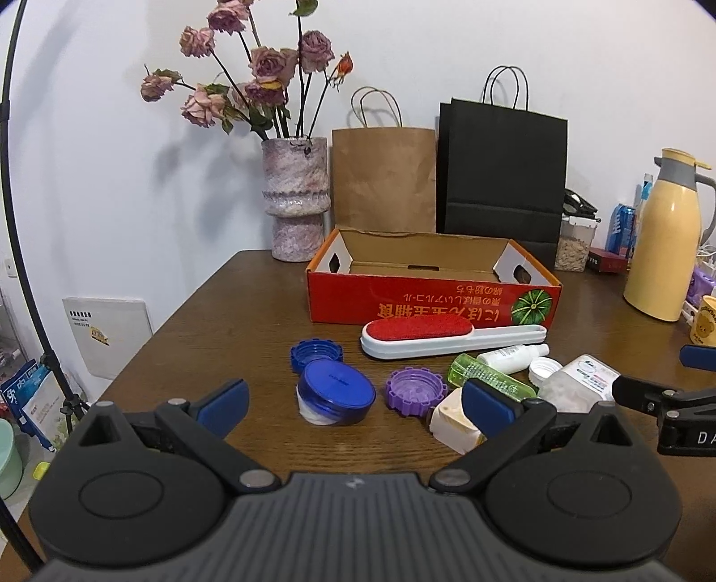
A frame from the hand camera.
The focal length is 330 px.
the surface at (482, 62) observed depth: 0.552 meters
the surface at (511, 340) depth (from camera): 0.368 meters
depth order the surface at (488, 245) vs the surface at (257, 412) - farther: The surface at (488, 245)
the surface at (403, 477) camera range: 0.060 meters
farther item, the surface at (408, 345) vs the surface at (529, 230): The surface at (529, 230)
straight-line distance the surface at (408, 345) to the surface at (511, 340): 0.132 meters
